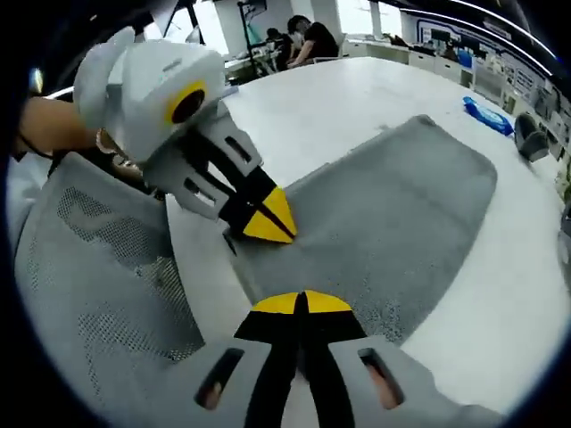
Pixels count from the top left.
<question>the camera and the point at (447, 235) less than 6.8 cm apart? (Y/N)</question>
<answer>N</answer>
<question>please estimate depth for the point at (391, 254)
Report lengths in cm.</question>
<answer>Around 14.2 cm.</answer>
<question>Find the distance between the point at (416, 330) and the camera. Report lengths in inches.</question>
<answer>Somewhere near 4.1 in.</answer>
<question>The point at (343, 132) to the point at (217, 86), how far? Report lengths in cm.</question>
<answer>I'd say 23.8 cm.</answer>
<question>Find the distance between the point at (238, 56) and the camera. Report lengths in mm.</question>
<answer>I'd estimate 1922 mm.</answer>
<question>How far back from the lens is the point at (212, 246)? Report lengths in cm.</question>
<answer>Depth: 18.9 cm.</answer>
